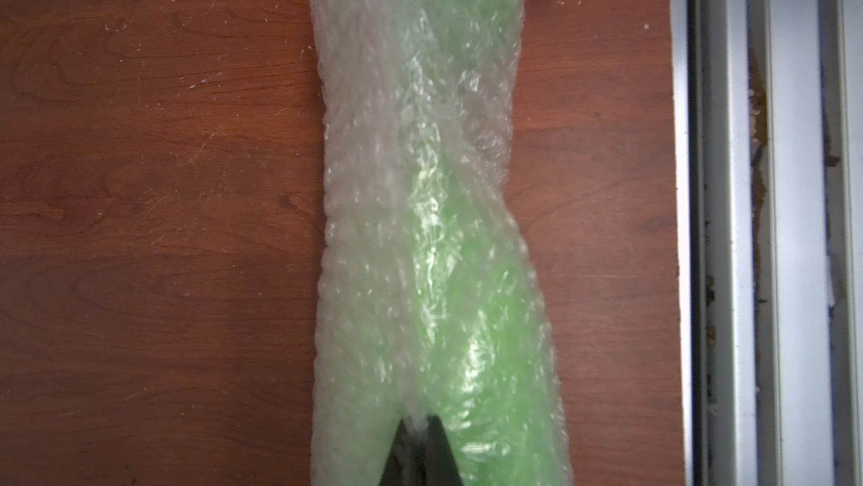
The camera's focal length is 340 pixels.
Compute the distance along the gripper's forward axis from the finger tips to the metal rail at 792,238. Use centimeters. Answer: Close to 7.6cm.
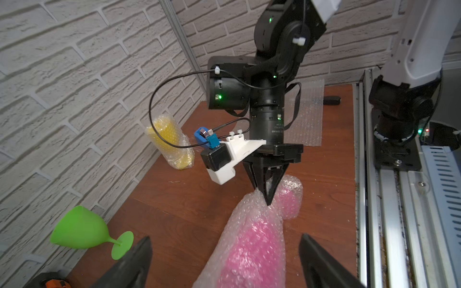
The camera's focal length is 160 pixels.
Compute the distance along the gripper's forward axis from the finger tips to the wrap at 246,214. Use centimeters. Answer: Close to 11.7cm.
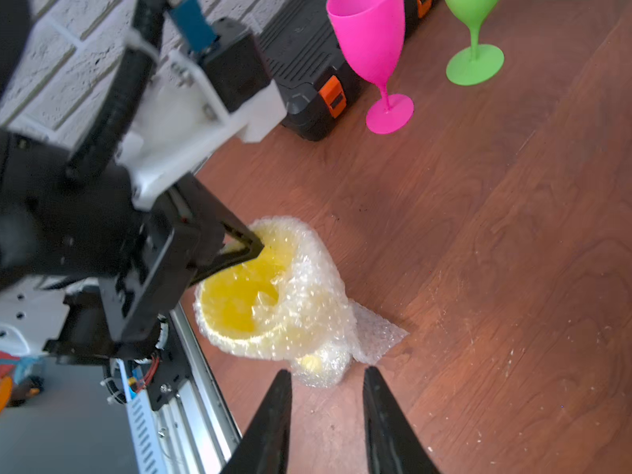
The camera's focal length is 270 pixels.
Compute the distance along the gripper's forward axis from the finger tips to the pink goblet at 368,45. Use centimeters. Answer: Close to 31.3cm.
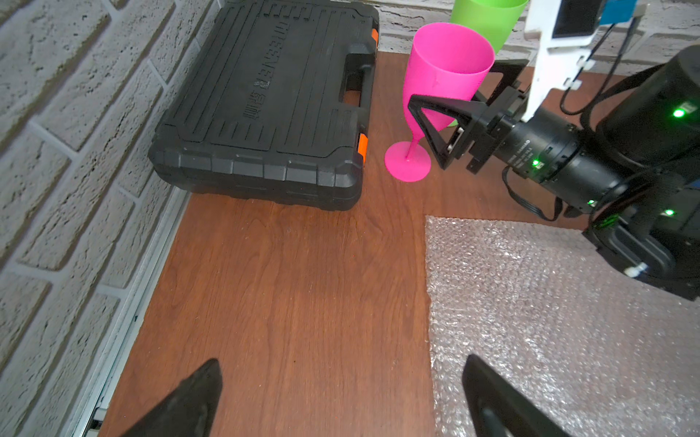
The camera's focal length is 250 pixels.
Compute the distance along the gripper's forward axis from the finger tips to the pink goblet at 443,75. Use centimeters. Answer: Close to 22.1cm.
